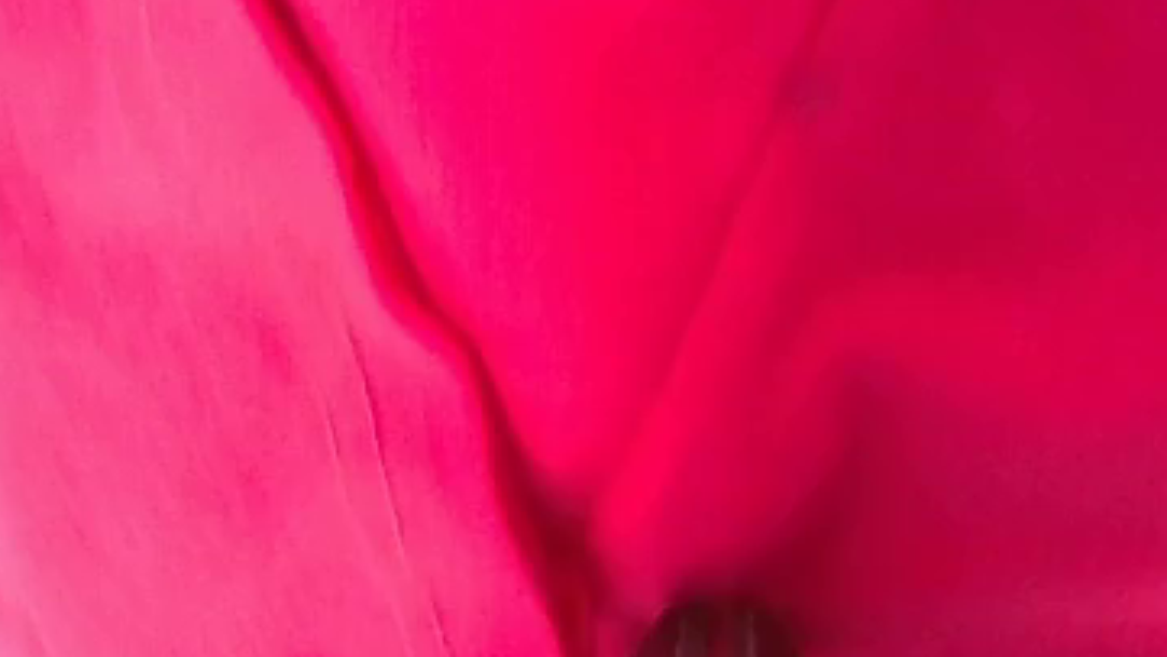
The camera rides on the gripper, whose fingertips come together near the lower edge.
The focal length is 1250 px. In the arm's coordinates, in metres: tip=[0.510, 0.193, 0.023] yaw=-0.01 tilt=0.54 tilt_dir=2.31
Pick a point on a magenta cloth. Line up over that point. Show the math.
Magenta cloth: pixel (344, 208)
Going straight down, the gripper lands at: (707, 645)
Offset right in the image: about -0.042 m
Offset up in the image: about 0.051 m
Image right, in the arm's axes = (cos(yaw), sin(yaw)) = (cos(-0.01), sin(-0.01)) = (1.000, -0.010)
Image up, in the arm's axes = (-sin(yaw), cos(yaw)) = (0.010, 1.000)
Move = offset right * image right + offset up * image up = -0.042 * (1.000, -0.010) + 0.051 * (0.010, 1.000) = (-0.041, 0.051) m
Goal = tip + move = (0.510, 0.193) + (-0.041, 0.051) = (0.469, 0.244) m
Distance to move = sqrt((-0.041)^2 + 0.051^2) = 0.065 m
Lined up before moving (within 0.02 m)? 0.065 >= 0.02, so no
